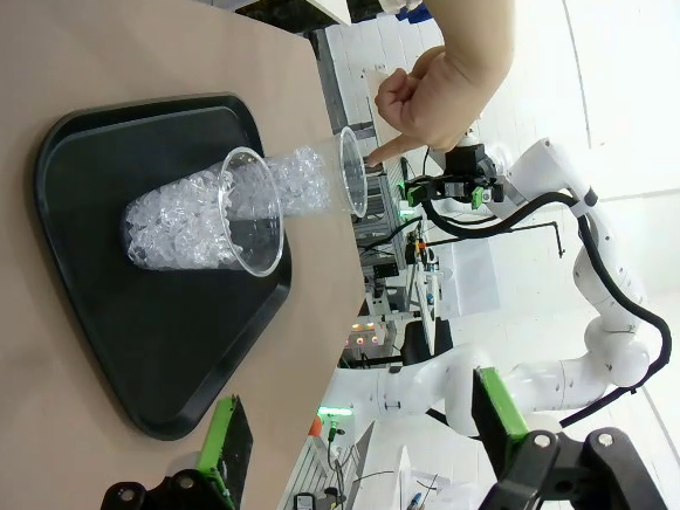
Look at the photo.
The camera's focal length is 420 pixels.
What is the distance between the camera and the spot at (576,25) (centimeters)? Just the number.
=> 313.4
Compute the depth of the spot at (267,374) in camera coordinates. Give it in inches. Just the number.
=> 19.4
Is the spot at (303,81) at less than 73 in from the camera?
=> Yes.
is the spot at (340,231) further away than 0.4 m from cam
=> Yes.
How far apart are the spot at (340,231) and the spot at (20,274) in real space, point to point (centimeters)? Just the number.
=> 66.7
